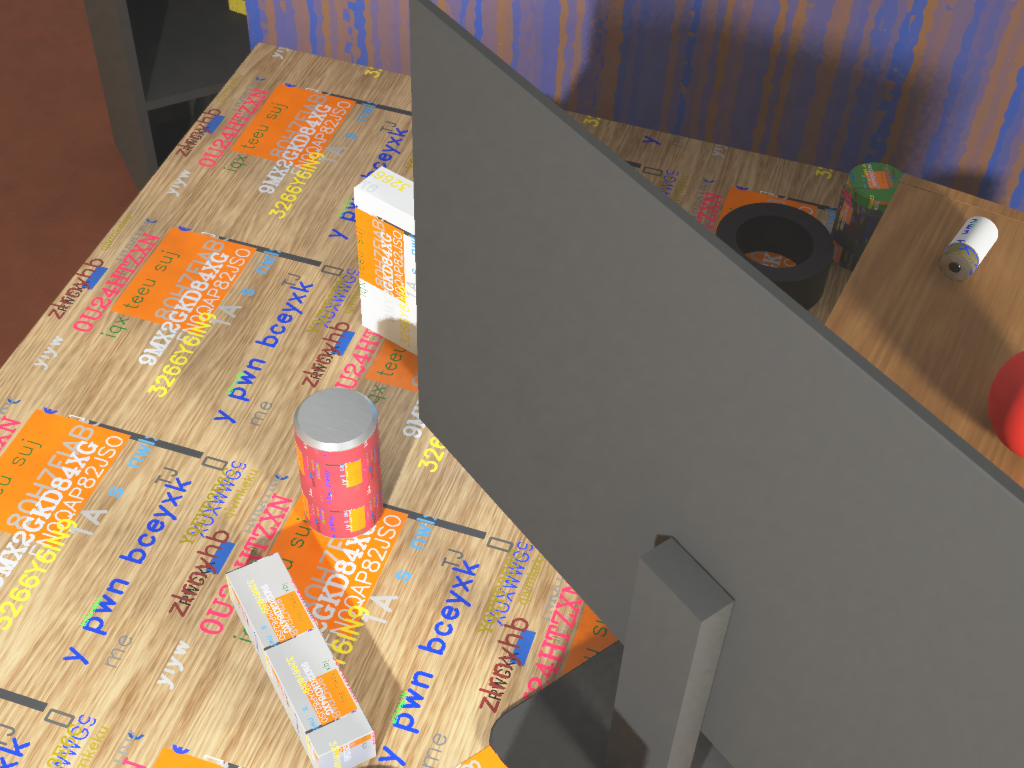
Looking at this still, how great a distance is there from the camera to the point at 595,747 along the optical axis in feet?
3.425

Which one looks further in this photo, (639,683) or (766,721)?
(639,683)

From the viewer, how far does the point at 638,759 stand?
0.963m

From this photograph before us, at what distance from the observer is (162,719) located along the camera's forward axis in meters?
1.059

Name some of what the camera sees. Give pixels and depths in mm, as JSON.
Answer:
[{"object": "can", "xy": [339, 462], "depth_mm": 1098}, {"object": "battery", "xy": [968, 248], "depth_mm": 1034}]

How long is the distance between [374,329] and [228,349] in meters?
0.137

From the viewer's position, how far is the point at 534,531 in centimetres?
101.0

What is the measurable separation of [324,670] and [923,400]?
472mm

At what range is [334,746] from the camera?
3.304 feet

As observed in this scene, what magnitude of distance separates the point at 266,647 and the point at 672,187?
0.695m

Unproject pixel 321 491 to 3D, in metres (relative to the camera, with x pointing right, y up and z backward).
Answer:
(-0.152, -0.086, -1.128)

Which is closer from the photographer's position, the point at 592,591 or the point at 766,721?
the point at 766,721

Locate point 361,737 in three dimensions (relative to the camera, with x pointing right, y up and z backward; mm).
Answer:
(-108, -253, -1013)

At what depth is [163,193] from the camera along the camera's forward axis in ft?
4.809

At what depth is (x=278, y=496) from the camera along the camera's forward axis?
120.4 cm

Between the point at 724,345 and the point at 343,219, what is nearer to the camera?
the point at 724,345

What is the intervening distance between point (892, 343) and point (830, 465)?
347 millimetres

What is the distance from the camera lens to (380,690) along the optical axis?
3.548 feet
